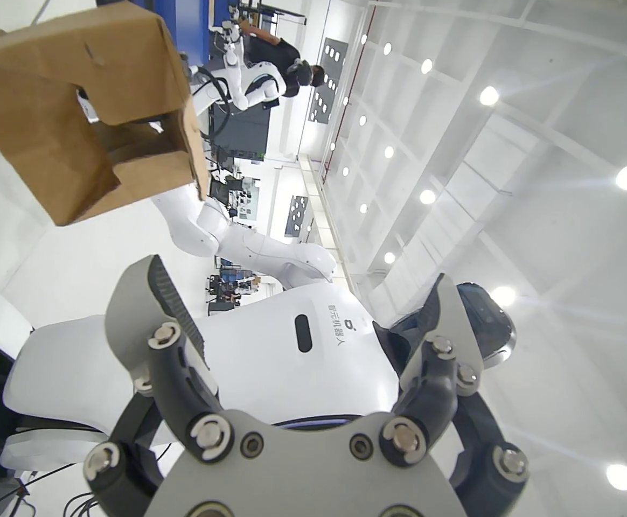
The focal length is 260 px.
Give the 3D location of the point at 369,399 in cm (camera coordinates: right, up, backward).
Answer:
(8.3, -21.0, -37.7)

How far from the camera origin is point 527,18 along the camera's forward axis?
3193mm

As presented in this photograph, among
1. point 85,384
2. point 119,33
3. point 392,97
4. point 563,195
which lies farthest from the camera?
point 392,97

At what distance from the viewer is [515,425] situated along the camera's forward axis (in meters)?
3.364

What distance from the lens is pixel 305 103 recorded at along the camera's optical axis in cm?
741.2

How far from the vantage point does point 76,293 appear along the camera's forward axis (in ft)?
5.332

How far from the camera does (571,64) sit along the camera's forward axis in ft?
9.455

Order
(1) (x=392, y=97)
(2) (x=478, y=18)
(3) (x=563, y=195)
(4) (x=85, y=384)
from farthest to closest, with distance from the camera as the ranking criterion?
(1) (x=392, y=97) > (2) (x=478, y=18) > (3) (x=563, y=195) > (4) (x=85, y=384)

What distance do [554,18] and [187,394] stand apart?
5.163m

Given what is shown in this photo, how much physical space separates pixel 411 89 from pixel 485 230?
121.05 inches

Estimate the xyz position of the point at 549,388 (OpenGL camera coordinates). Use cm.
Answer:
(297.7, -163.3, -307.9)

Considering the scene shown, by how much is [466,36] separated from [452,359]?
5690 millimetres

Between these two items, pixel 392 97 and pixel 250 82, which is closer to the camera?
pixel 250 82

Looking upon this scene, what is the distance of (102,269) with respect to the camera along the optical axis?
1.944 m

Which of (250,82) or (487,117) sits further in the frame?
(487,117)

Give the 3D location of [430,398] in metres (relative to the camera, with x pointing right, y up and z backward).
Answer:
(0.031, -0.037, -0.067)

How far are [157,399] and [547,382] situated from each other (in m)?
4.558

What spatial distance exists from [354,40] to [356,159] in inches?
126.17

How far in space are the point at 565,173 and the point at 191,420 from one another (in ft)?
15.611

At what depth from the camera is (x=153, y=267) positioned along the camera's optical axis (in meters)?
0.095

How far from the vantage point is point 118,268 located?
2194 mm

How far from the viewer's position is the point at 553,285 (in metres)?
3.455

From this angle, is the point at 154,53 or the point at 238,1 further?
the point at 238,1
